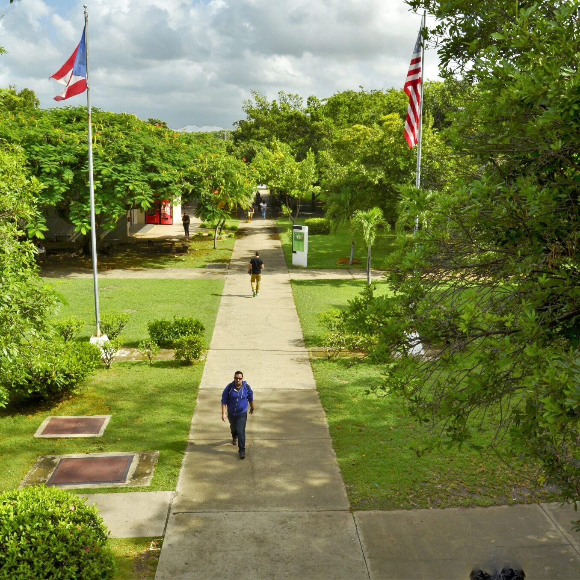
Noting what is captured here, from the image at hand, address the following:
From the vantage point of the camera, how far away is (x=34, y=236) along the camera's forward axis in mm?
23828

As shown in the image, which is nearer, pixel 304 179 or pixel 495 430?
pixel 495 430

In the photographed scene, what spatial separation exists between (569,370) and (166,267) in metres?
23.0

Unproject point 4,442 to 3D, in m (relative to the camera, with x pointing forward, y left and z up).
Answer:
(9.79, 4.44, -2.37)

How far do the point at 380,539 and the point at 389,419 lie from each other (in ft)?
12.2

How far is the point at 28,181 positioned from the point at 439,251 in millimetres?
5247

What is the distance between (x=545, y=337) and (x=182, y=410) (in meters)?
7.38

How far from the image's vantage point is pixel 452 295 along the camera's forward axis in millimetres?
6098

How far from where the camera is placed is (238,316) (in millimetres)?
18062

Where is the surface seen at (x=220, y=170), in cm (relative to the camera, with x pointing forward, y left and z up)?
(2667, 294, 507)

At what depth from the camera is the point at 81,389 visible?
12.0 metres

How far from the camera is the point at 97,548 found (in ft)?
19.4

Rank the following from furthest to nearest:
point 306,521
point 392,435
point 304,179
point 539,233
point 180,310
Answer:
point 304,179, point 180,310, point 392,435, point 306,521, point 539,233

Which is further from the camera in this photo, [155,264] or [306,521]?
[155,264]

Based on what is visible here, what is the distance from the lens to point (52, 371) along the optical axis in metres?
10.2

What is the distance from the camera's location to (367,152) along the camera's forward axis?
26266 millimetres

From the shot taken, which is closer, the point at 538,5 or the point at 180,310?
the point at 538,5

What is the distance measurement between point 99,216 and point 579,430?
2497cm

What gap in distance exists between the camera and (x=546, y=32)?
5.20 m

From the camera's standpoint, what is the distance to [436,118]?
140 ft

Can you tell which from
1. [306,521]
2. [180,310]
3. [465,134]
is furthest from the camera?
[180,310]

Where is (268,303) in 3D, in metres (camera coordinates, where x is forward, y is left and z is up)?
(19.81, 0.68, -0.41)

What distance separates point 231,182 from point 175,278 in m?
5.55
